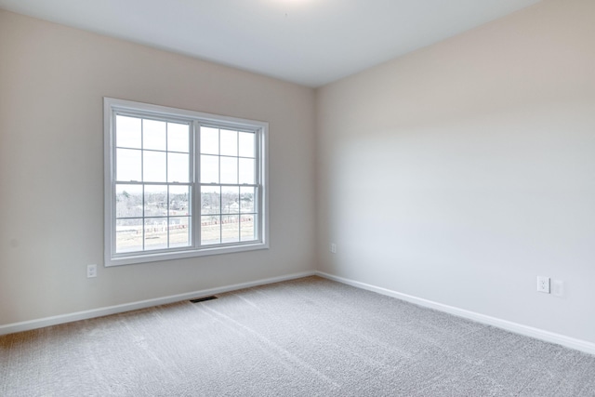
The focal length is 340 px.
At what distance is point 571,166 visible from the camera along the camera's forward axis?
2584mm

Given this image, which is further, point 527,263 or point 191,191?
point 191,191

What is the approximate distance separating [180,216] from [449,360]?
117 inches

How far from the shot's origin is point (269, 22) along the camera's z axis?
3043 mm

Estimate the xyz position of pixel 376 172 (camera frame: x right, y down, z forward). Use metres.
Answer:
(0.96, -0.32, 4.09)

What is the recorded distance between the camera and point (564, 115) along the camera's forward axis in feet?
8.60

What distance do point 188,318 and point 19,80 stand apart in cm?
258

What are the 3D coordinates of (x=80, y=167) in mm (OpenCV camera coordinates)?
(-2057, -291, 3186)

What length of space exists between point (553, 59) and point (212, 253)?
3754mm

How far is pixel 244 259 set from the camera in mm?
4266

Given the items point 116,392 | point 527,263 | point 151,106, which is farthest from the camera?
point 151,106

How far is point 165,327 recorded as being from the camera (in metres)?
2.98

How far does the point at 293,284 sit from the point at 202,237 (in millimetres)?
1338

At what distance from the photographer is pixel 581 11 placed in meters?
2.52

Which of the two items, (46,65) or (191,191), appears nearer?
(46,65)

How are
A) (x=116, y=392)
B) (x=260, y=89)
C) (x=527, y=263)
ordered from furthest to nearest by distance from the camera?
1. (x=260, y=89)
2. (x=527, y=263)
3. (x=116, y=392)

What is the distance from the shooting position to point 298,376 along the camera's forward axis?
2.19m

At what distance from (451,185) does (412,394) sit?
81.2 inches

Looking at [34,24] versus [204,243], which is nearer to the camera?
[34,24]

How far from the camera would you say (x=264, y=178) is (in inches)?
175

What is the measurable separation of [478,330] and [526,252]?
780mm

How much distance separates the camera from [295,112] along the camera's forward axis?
4.72 meters

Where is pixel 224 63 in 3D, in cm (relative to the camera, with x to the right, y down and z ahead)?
(-87, -160, 399)
